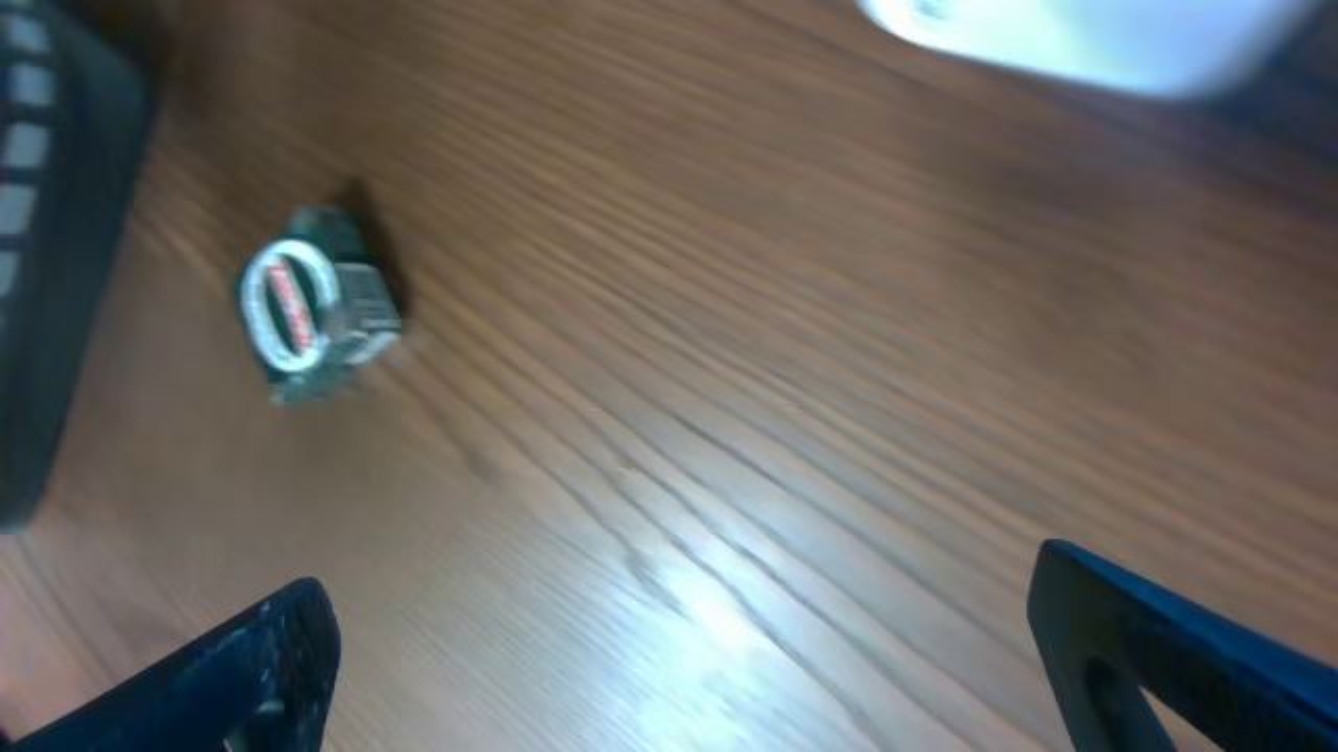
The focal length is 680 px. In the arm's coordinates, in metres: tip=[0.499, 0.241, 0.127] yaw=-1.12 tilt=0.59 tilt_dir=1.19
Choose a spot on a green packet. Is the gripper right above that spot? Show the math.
Green packet: pixel (314, 295)
Spot straight below the gripper: (838, 481)
Gap right in the picture ≈ -0.209 m
Gap up in the picture ≈ 0.066 m
Picture right, in the arm's axes = (cos(yaw), sin(yaw)) = (cos(-1.12), sin(-1.12)) = (0.436, -0.900)
Picture up, in the arm's axes = (-sin(yaw), cos(yaw)) = (0.900, 0.436)
Move = gap right · picture right + gap up · picture up = -0.209 · (0.436, -0.900) + 0.066 · (0.900, 0.436) = (-0.032, 0.217) m
Goal = tip + move = (0.499, 0.241) + (-0.032, 0.217) = (0.467, 0.458) m
Length of the move = √((-0.032)² + 0.217²) = 0.219 m
Lined up (within 0.02 m)? 0.219 ≥ 0.02, so no
